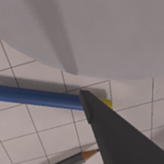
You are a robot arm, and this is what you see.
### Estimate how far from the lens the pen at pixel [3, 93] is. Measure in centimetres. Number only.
11.3

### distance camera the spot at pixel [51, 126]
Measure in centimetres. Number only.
15.2

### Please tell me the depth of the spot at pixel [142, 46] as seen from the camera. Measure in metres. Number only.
0.116

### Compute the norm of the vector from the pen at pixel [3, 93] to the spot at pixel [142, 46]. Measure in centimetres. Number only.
8.7

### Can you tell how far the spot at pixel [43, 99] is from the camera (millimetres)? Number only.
124

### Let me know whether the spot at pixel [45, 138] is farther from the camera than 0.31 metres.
no

